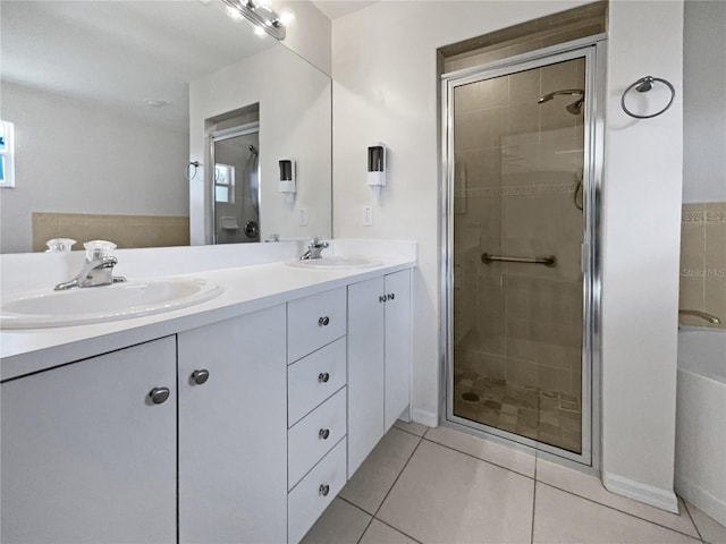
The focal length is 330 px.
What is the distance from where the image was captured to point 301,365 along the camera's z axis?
0.97m

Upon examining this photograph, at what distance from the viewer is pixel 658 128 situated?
1.21m

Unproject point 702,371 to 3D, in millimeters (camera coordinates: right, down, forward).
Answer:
(1334, 390, 1283)

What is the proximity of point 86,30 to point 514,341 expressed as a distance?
212cm

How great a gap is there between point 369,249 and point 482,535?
1.36 m

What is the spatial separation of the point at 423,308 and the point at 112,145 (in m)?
1.48

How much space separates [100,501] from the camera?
0.53m

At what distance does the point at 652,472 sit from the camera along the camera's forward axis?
1.28 metres

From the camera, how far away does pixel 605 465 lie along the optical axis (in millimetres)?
1370

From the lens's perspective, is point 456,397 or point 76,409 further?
point 456,397

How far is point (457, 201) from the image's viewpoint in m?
1.76

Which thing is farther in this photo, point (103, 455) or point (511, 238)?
point (511, 238)

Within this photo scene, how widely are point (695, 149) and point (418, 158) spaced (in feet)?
4.11

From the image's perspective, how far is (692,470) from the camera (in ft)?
4.15

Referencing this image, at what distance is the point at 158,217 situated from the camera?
118 centimetres

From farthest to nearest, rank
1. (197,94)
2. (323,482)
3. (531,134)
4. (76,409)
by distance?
(531,134) > (197,94) > (323,482) > (76,409)

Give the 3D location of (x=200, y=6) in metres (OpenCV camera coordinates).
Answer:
(-0.65, -1.06, 1.30)

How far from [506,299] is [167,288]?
1.57 m

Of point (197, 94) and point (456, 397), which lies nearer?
point (197, 94)

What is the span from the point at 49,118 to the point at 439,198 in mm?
1521

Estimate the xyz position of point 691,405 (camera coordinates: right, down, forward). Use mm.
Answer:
(1261, 512, 1255)

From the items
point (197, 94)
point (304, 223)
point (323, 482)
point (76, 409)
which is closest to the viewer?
point (76, 409)

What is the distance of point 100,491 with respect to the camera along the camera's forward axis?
1.75 ft
